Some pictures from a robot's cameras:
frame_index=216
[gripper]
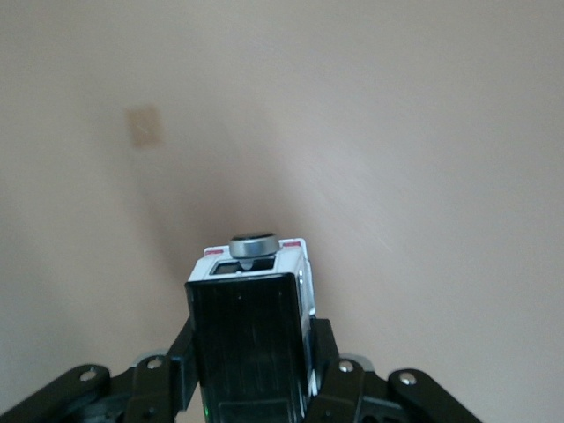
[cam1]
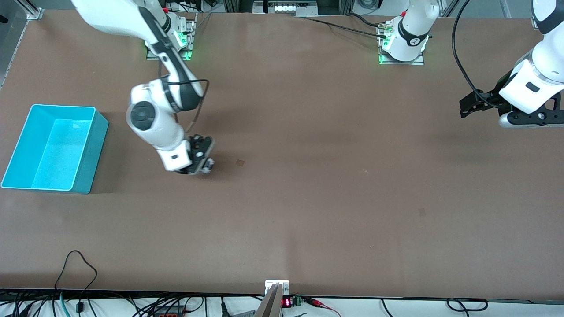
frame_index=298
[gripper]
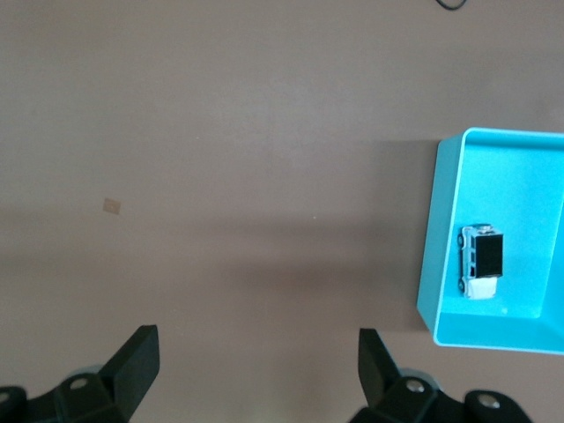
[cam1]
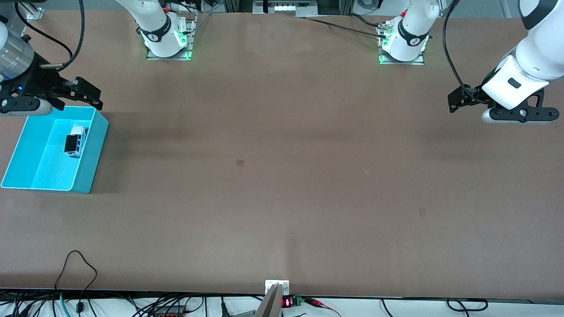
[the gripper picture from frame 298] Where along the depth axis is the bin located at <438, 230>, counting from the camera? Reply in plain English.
It's about 52.8 centimeters away.

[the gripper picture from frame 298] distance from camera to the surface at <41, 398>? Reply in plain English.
Approximately 10.6 centimeters.

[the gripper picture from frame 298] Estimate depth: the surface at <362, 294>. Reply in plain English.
Roughly 60.4 centimeters from the viewpoint.

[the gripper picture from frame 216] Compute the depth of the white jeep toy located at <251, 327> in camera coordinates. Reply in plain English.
12.9 centimeters, roughly.

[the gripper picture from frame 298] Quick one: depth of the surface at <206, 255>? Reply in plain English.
60.0 centimeters, roughly.

